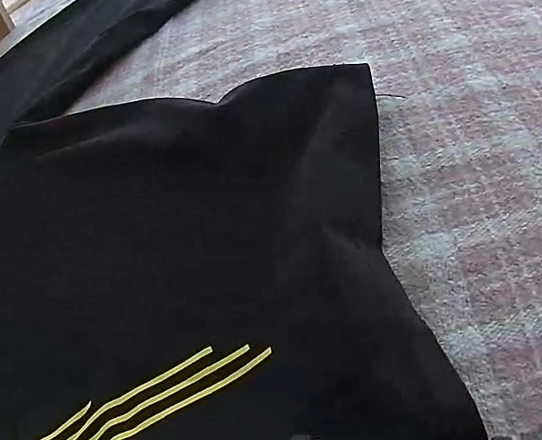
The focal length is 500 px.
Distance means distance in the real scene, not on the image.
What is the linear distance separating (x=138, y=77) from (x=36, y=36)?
24.4 cm

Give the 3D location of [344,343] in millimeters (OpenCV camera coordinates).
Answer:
(22, 38, 150)

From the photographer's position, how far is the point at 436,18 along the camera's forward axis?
0.828 feet

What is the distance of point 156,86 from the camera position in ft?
0.981

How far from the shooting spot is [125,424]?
0.539 feet

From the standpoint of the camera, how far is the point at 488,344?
0.457 ft

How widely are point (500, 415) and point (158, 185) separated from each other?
16.9 centimetres

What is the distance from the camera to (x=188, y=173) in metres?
0.222

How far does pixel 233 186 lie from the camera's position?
208 millimetres

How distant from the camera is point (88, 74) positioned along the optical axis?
332 millimetres

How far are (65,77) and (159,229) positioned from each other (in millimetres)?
203

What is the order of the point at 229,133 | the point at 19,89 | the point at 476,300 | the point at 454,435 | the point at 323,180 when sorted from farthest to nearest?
the point at 19,89 → the point at 229,133 → the point at 323,180 → the point at 476,300 → the point at 454,435

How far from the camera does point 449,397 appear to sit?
0.414ft

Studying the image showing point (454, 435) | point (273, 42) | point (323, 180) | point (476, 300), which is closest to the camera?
point (454, 435)

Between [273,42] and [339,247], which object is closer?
[339,247]

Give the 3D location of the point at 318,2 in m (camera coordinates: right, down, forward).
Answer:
(0.023, -0.139, 0.299)

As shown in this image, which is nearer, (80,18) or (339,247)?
(339,247)

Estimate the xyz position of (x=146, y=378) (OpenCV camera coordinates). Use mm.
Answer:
(-47, 54, 172)

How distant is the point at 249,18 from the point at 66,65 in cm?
15.8

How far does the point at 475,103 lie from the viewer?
203 millimetres

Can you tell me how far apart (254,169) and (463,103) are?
0.306 feet

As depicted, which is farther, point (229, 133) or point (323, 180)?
point (229, 133)

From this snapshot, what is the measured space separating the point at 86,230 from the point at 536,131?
8.01 inches
